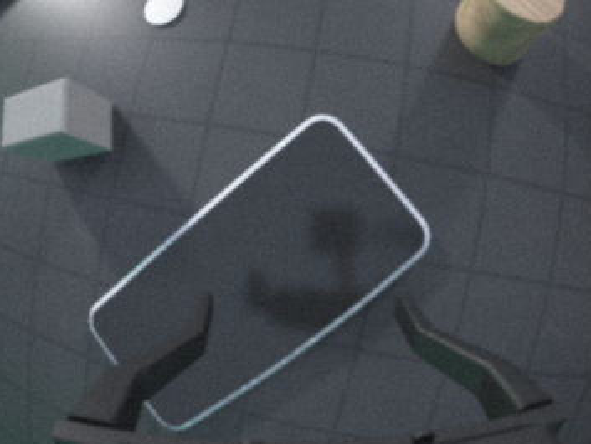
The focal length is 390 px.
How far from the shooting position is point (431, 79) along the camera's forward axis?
168 millimetres

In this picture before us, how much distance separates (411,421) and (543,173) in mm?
134

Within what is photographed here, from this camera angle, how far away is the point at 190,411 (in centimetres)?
16.8

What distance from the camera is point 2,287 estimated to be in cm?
18.9

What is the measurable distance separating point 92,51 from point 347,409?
0.769ft

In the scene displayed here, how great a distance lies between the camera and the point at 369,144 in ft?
0.560

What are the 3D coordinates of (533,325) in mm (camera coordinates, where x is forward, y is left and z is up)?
(161, -116, -51)

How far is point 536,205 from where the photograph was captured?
16.2cm

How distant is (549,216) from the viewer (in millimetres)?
162

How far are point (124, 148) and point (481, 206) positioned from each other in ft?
0.578

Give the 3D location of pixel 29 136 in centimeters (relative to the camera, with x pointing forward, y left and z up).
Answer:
(14.3, 11.9, 3.8)

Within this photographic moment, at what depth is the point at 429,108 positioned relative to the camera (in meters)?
0.168

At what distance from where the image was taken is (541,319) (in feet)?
0.527
